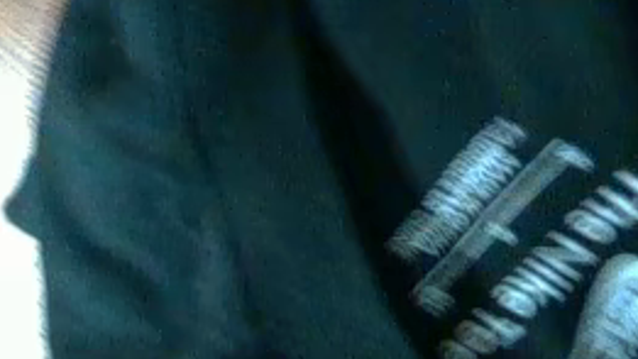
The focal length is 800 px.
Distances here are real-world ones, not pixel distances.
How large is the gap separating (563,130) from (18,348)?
0.162m

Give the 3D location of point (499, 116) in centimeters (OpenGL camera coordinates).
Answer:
(2.8, 1.0, -13.3)

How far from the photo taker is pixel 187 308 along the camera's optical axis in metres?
0.145

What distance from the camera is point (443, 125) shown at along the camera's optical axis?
0.137 meters

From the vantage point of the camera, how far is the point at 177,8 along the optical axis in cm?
13.6

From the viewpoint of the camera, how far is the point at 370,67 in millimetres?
142

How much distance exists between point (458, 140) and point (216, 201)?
1.68 inches

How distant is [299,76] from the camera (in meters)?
0.140

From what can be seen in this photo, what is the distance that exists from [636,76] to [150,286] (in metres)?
0.089

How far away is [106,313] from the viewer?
0.151 metres

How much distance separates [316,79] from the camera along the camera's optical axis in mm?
142

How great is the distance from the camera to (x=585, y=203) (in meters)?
0.128

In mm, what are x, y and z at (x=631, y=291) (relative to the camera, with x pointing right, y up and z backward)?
(47, -17, -125)

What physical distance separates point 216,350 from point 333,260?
0.094 feet

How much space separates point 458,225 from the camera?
0.136m

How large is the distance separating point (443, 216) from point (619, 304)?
0.030 metres

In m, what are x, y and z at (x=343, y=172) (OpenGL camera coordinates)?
(0.004, 0.001, -0.139)

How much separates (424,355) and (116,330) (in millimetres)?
59
